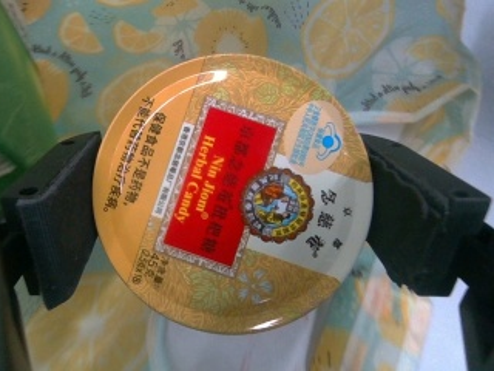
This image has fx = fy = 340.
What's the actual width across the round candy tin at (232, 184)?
The round candy tin at (232, 184) has a width of 64 mm.
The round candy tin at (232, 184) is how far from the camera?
The picture puts the round candy tin at (232, 184) at a depth of 76 mm.
